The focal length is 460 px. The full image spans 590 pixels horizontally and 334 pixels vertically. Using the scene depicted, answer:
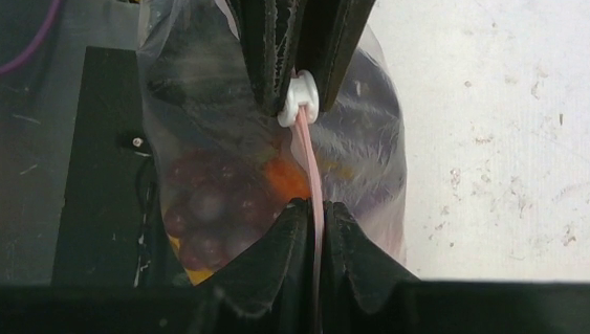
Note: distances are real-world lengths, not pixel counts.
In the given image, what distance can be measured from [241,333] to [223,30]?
141 mm

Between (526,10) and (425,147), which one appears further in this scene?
(526,10)

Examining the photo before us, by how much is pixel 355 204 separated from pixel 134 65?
0.325 m

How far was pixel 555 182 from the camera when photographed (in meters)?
0.454

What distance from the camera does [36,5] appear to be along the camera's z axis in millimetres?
436

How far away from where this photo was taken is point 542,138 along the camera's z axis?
18.11 inches

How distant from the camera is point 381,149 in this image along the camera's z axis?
181 millimetres

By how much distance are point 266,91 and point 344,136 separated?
0.055 m

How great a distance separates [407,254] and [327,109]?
0.329 metres

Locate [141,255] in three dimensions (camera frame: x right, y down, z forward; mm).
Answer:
(-133, 78, 410)

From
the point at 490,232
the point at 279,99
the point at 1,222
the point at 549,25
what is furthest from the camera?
the point at 549,25

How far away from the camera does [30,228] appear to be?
408 mm

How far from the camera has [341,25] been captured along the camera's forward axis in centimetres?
11.0

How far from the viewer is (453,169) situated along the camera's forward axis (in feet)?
1.468

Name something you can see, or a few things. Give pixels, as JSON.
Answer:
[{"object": "thin pinkish-red zipper strip", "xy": [309, 164]}]

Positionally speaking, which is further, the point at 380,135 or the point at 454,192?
the point at 454,192

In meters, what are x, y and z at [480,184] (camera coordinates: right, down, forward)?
(0.188, 0.018, 0.447)

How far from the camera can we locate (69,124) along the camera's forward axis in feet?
1.388
